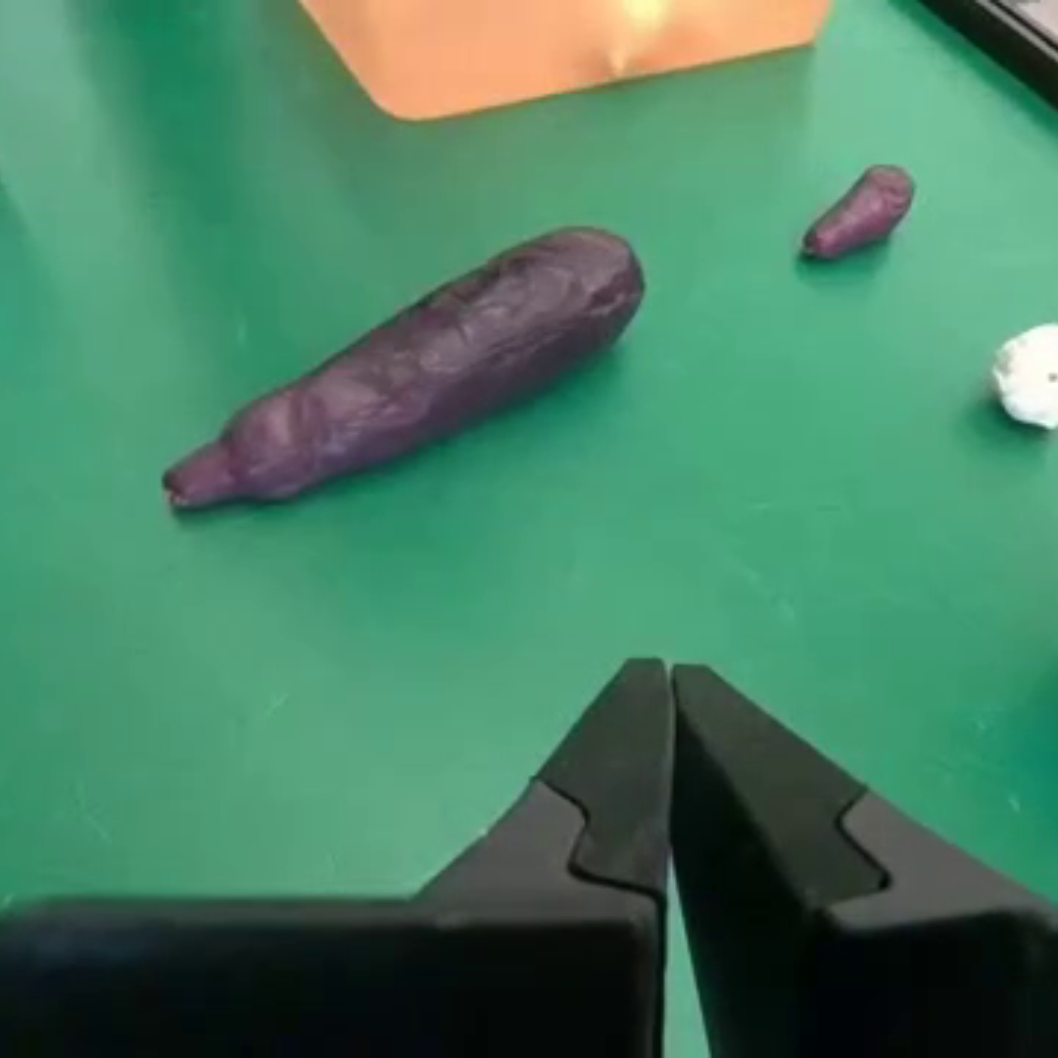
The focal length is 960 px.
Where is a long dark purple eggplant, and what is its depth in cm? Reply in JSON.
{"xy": [533, 312], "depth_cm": 28.8}
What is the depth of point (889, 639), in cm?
27.9
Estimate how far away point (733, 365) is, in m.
0.336
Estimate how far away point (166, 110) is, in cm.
38.0
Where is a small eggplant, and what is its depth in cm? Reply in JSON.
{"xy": [859, 221], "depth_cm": 36.9}
